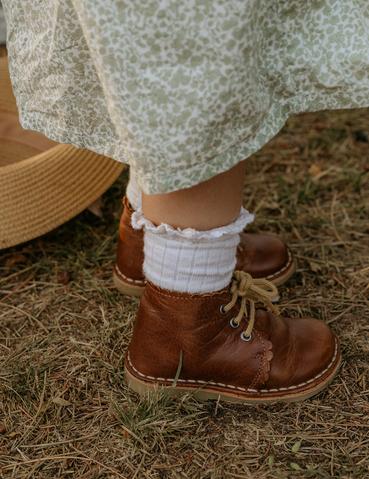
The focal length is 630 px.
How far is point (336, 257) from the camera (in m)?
0.664
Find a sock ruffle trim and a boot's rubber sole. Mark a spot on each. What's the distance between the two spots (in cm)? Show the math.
Sock ruffle trim: at (191, 231), depth ≈ 43.9 cm
Boot's rubber sole: at (233, 393), depth ≈ 50.1 cm
Difference in the image plane ≈ 13.2 cm
Depth difference = 50.1 - 43.9 = 6.2 cm
Straight-line distance = √(difference in the image plane² + depth difference²) = √(13.2² + 6.2²) = 14.6 cm
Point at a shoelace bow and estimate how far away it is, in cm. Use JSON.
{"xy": [250, 294], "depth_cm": 51.3}
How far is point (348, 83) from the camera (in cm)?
40.5
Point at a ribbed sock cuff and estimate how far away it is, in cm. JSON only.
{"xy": [190, 254], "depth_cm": 45.0}
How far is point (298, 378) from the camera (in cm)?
50.3
